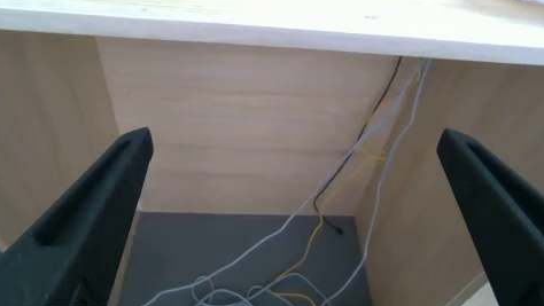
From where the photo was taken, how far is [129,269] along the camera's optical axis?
1101mm

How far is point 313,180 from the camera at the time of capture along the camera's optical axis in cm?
115.5

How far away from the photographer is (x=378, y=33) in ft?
1.081

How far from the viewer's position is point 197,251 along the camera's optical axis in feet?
3.782

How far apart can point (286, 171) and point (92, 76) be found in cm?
57.2

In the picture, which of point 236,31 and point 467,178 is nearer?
point 467,178

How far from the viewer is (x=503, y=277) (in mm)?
99

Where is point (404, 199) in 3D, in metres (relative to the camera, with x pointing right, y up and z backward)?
(0.323, -0.116, -0.938)

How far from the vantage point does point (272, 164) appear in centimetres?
109.6

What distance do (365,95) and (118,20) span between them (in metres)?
0.705

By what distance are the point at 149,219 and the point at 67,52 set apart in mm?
650

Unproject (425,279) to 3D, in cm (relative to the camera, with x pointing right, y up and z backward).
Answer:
(33.6, -27.9, -84.1)

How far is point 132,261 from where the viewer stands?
1.113 meters

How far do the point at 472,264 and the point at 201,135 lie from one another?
2.232ft

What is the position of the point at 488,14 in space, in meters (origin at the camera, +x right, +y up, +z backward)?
(0.207, 0.133, -0.366)

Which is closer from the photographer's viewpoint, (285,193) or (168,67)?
(168,67)

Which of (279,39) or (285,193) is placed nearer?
(279,39)

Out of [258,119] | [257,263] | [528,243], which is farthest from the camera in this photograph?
[257,263]

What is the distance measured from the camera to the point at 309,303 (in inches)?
43.10

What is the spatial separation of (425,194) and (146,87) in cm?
68.1

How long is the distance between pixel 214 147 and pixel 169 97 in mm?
194

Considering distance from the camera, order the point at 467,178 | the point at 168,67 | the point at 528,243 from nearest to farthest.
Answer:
the point at 528,243
the point at 467,178
the point at 168,67

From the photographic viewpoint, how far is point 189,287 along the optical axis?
1.088 meters
